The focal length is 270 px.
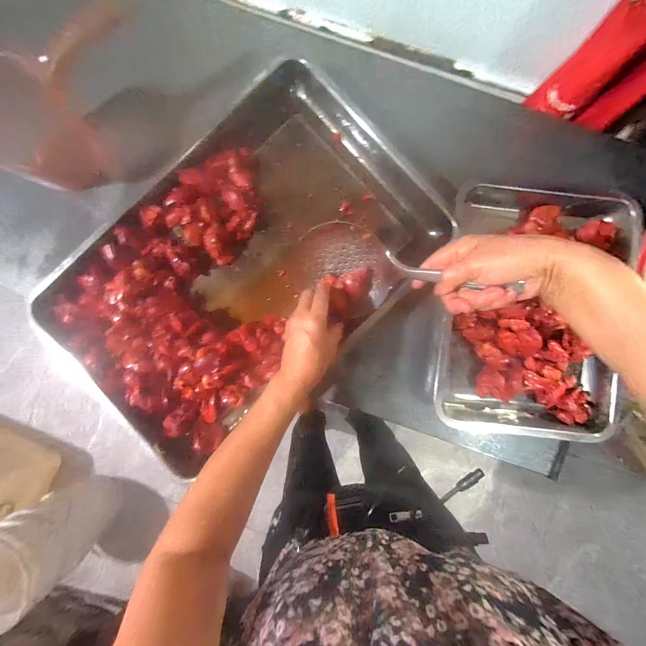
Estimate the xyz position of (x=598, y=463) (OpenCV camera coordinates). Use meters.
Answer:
(1.325, 0.677, 1.322)

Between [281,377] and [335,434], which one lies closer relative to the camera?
[281,377]

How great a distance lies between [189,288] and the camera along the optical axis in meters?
0.462

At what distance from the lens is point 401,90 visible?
479mm

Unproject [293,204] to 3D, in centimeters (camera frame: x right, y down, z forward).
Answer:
(-5.0, -20.4, 47.2)

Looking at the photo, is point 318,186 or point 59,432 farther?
point 59,432

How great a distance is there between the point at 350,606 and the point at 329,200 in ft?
1.627

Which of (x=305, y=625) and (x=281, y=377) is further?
(x=281, y=377)

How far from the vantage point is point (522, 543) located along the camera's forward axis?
1326mm

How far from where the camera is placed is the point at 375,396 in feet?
1.576

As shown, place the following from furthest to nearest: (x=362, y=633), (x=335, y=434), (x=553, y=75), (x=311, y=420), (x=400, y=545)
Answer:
(x=335, y=434) → (x=311, y=420) → (x=553, y=75) → (x=400, y=545) → (x=362, y=633)

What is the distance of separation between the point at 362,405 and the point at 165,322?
0.354 meters

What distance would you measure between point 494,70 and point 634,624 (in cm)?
233.9

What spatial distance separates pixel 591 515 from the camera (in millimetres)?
1358

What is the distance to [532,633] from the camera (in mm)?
187

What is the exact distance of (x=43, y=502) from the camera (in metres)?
1.106

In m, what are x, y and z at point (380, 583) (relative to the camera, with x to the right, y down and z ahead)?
(0.045, 0.204, 0.215)

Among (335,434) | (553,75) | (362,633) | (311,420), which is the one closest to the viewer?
(362,633)

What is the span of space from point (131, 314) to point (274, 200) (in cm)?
29.4

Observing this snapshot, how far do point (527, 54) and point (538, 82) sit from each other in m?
0.059

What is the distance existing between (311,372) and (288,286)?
0.583ft

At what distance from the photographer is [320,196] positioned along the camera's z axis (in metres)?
0.469

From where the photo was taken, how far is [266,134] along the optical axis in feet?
1.521
